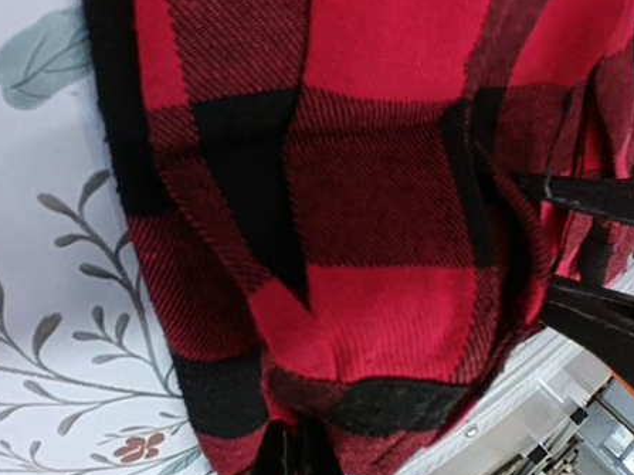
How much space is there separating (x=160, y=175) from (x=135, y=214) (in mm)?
12

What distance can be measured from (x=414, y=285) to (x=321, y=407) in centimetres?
2.8

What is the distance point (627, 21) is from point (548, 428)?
650mm

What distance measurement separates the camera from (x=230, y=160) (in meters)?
0.077

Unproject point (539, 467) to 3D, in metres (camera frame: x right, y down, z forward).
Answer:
(0.389, 0.408, 0.727)

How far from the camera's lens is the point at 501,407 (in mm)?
324

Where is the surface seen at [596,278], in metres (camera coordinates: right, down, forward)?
(0.132, 0.022, 0.204)

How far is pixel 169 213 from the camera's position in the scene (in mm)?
83

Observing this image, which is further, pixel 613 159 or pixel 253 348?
pixel 613 159

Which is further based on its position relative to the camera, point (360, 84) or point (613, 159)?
point (613, 159)

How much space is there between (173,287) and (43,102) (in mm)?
43

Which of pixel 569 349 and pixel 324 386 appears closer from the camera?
pixel 324 386

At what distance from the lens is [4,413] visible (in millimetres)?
95

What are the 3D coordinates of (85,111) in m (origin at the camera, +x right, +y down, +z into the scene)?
(-0.037, -0.020, 0.070)

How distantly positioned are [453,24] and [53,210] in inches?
2.99

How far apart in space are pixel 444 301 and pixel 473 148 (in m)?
0.036

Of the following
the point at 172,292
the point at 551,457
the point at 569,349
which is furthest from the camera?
the point at 551,457

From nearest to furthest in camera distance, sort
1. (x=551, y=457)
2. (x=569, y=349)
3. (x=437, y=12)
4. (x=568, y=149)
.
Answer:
(x=437, y=12) < (x=568, y=149) < (x=569, y=349) < (x=551, y=457)

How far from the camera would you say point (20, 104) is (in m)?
0.063

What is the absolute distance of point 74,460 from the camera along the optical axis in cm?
11.8

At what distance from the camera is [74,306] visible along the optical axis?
0.296ft

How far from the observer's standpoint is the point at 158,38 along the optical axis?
61 mm

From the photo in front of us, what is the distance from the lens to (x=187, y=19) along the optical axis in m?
0.061
